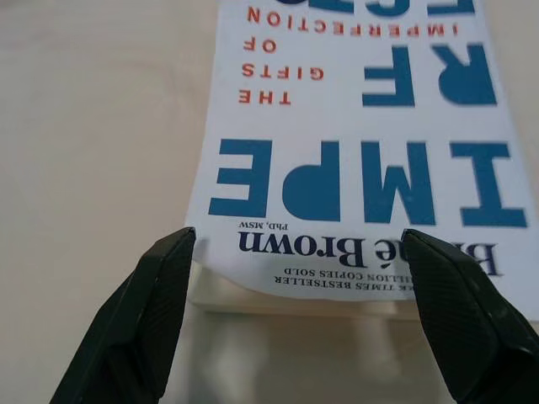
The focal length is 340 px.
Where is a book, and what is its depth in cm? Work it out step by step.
Position in the image: (353, 159)
Opposite edges: (200, 160), (520, 160)
Size in the image = 520 - 200 = 320 px
True size ≈ 13.4 cm
Depth = focal length · true size / size in the image = 340 · 13.4 / 320 = 14.2 cm
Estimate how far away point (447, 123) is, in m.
0.15
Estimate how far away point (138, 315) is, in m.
0.07
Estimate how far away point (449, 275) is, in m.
0.08
